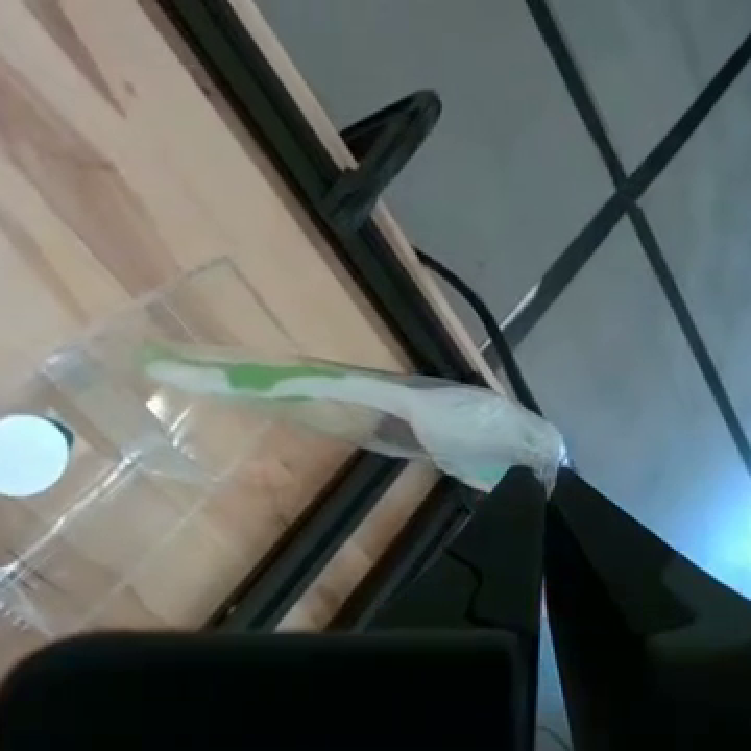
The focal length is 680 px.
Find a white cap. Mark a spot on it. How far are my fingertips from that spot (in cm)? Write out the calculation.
Where the fingertips would meet: at (541, 494), depth ≈ 10.9 cm
White cap: at (19, 455), depth ≈ 18.5 cm
Ahead = object depth − fingertip depth = 18.5 − 10.9 = 7.6 cm
Right of the fingertips ≈ -13.6 cm
Down from the fingertips ≈ 0.3 cm
Distance = √(ahead² + right² + down²) = √(7.6² + (-13.6)² + 0.3²) = 15.6 cm
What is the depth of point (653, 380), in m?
2.03
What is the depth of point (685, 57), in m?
2.19
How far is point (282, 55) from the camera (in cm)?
34.0
